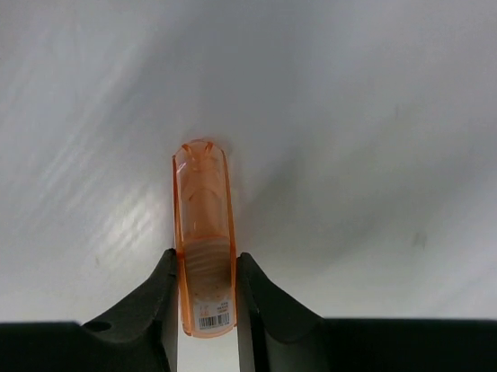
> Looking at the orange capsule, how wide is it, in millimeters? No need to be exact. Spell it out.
Twenty-three millimetres.
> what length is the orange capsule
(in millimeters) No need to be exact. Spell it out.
Seventy-eight millimetres.
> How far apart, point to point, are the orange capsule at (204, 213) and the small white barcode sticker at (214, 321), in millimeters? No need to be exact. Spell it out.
Forty-four millimetres.
